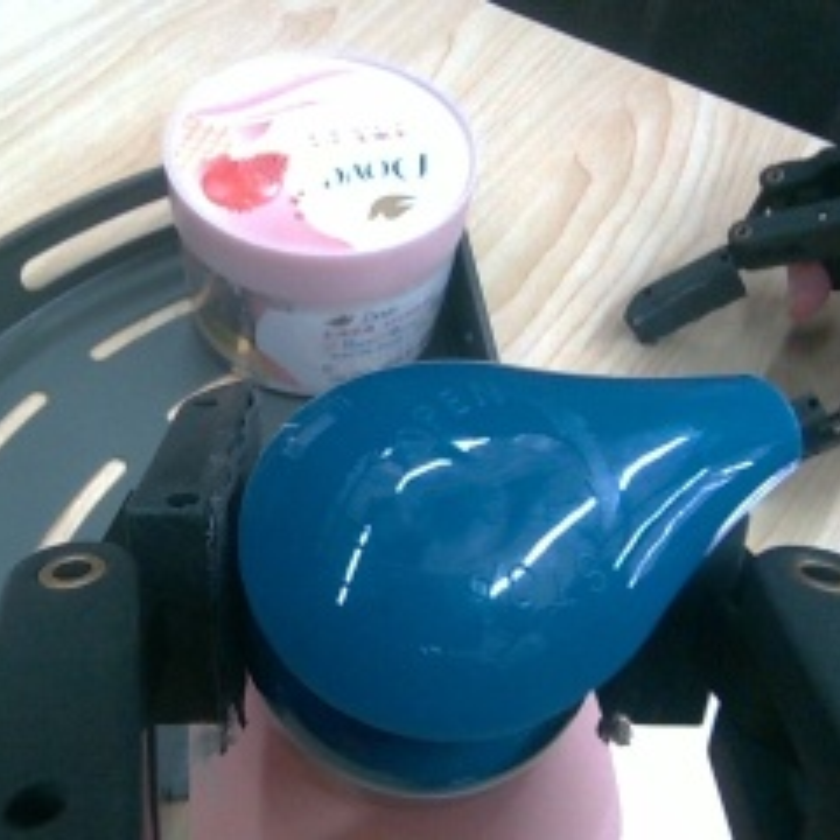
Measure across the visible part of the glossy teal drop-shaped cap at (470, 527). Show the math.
Real size ≈ 5.2 cm
Opposite edges: (284, 714), (620, 378)
Size in pixels = √((620 − 284)² + (714 − 378)²) = 475 px
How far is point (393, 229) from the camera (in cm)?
21.5
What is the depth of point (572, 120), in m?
0.362
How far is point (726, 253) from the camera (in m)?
0.261
